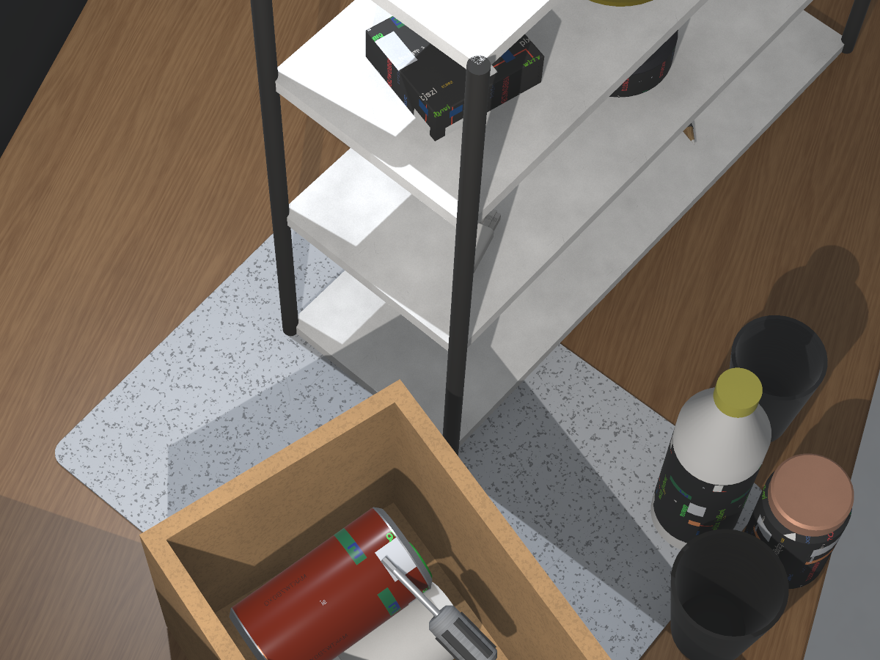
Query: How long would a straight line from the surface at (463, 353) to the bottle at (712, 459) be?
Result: Approximately 0.18 meters.
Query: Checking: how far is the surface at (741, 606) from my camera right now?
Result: 1.35 meters, roughly.
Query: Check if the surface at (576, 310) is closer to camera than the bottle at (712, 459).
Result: no
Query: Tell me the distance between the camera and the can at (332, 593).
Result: It's 1.20 meters away.
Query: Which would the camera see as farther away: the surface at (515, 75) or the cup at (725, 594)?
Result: The cup at (725, 594) is farther.
